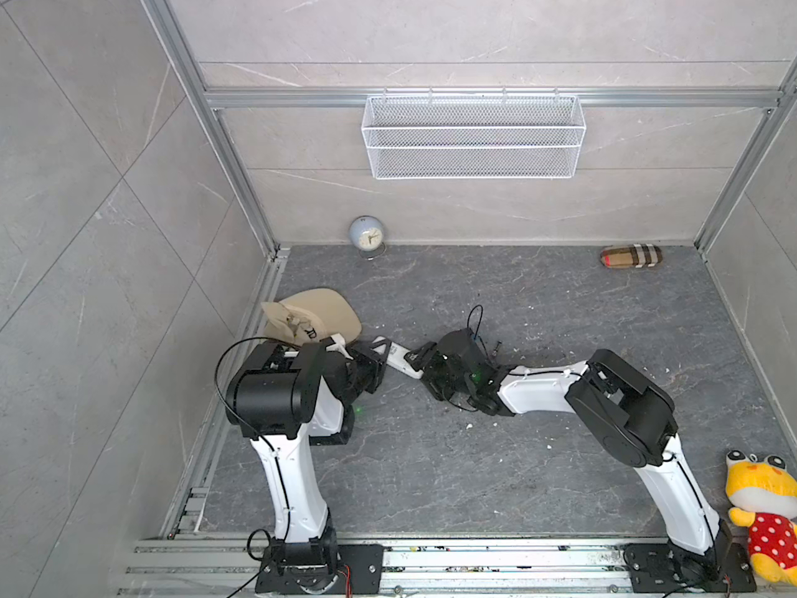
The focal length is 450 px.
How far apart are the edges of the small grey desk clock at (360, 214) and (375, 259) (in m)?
0.125
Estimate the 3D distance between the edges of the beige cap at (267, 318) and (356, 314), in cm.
19.5
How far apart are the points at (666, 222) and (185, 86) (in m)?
1.157
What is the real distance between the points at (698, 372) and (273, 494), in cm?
86.4
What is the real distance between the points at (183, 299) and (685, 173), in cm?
115.3
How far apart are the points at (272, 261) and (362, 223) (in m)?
0.300
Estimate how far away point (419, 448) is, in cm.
88.4
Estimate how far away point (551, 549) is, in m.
0.785
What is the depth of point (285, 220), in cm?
120.5
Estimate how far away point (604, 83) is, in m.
0.928
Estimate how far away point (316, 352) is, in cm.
61.3
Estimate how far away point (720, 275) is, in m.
1.223
